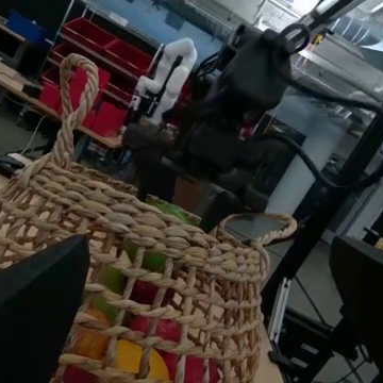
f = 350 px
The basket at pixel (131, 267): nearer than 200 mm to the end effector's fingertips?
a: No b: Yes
b
